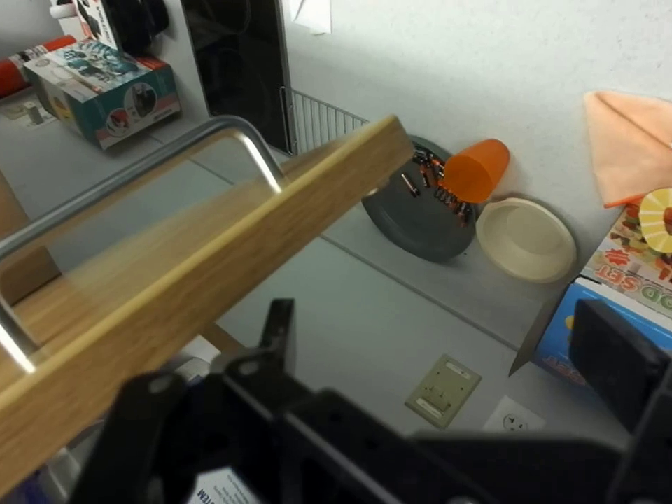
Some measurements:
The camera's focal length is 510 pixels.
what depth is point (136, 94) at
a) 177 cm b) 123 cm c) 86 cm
b) 123 cm
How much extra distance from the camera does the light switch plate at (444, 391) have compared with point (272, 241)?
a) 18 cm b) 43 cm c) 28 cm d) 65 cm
d) 65 cm
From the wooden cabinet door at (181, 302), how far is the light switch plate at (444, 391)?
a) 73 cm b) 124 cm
a) 73 cm
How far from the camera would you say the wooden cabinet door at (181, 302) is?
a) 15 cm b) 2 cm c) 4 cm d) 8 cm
a) 15 cm
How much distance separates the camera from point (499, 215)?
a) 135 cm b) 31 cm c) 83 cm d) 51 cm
c) 83 cm
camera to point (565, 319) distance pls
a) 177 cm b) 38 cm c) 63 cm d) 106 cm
c) 63 cm
